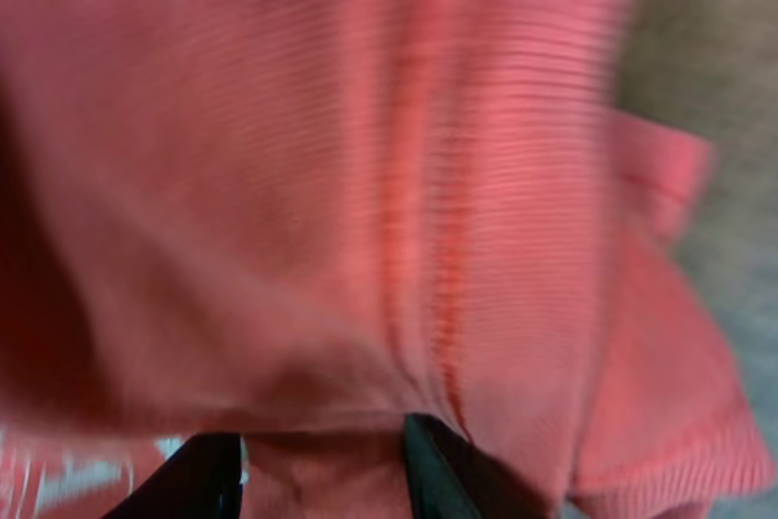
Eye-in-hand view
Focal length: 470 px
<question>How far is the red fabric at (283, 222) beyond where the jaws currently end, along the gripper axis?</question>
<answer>Still 20 mm.</answer>
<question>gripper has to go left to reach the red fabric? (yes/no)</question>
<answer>Yes.</answer>
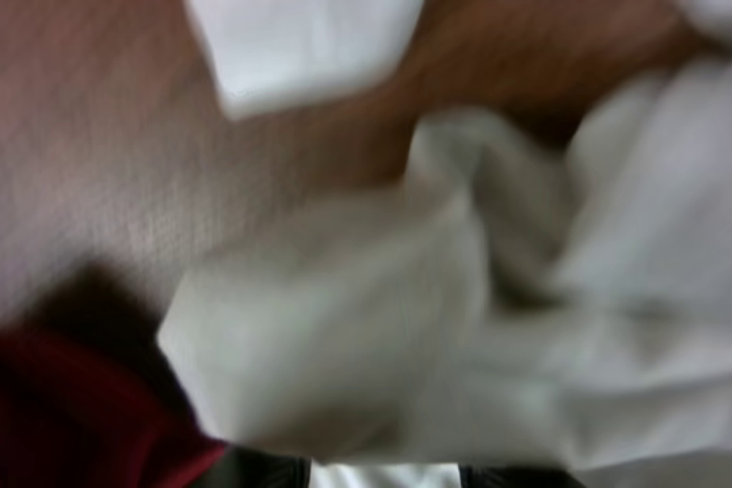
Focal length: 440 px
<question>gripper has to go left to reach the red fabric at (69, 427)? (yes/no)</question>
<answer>Yes.</answer>
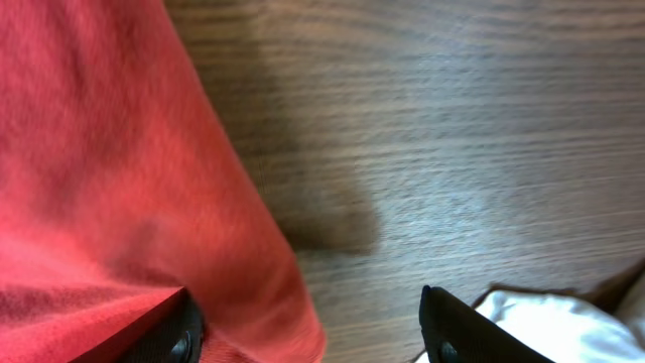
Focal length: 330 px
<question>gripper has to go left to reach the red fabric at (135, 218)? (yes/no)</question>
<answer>Yes.</answer>
